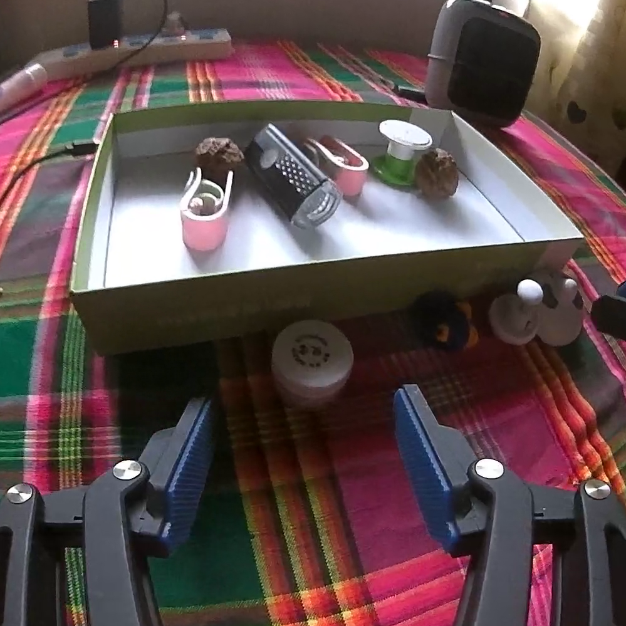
Can you tell me whether the white round jar seen at (311,364) or the charger seen at (105,21) is closer to the camera?
A. the white round jar
B. the charger
A.
Now determine: the shallow green-rimmed box seen at (243,301) or the white-and-green spool seen at (403,155), which is farther from the camera?
A. the white-and-green spool
B. the shallow green-rimmed box
A.
How broad is the white round jar seen at (311,364)?
A. 6 mm
B. 27 mm
C. 13 mm
B.
How far from the camera would you say the dark blue-and-orange toy seen at (443,320) is?
A. 149 mm
B. 276 mm
C. 80 mm
D. 43 mm
A.
